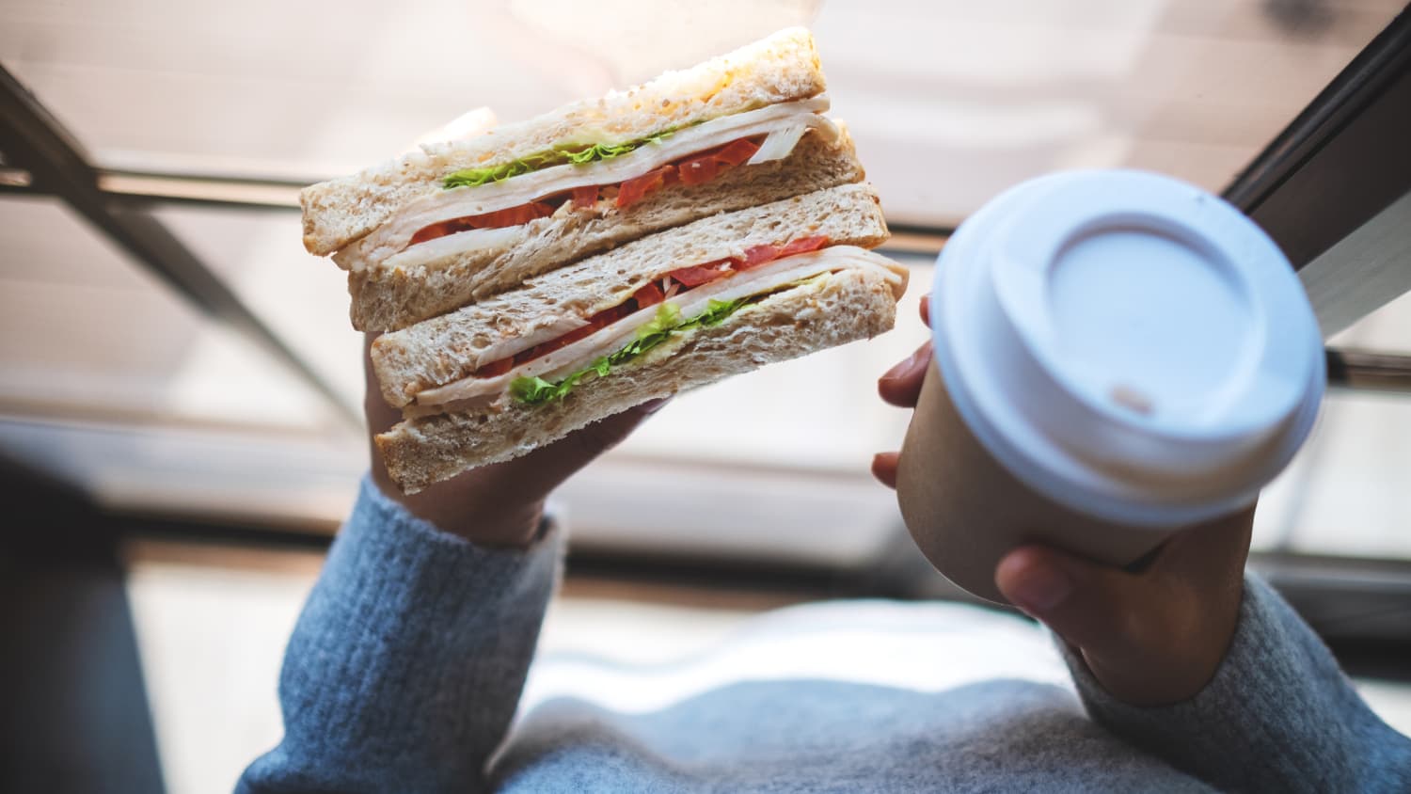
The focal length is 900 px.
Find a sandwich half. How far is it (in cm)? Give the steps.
Position in the image: (580, 181)
Opposite edges: (309, 248), (826, 104)
Apparent size = √((826 - 309)² + (248 - 104)²) = 537 px
Actual size ≈ 12.8 cm
Depth = focal length × actual size / apparent size = 900 × 12.8 / 537 = 21.5 cm
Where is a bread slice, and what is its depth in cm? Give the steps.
Position in the image: (646, 375)
Opposite edges: (388, 468), (892, 291)
Apparent size = √((892 - 388)² + (468 - 291)²) = 534 px
Actual size ≈ 12.8 cm
Depth = focal length × actual size / apparent size = 900 × 12.8 / 534 = 21.6 cm
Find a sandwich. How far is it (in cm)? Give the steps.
Position in the image: (606, 257)
Opposite edges: (356, 325), (860, 177)
Apparent size = √((860 - 356)² + (325 - 177)²) = 525 px
Actual size ≈ 12.5 cm
Depth = focal length × actual size / apparent size = 900 × 12.5 / 525 = 21.4 cm
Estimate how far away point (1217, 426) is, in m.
0.146
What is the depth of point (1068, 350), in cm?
15.1
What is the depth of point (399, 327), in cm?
22.0
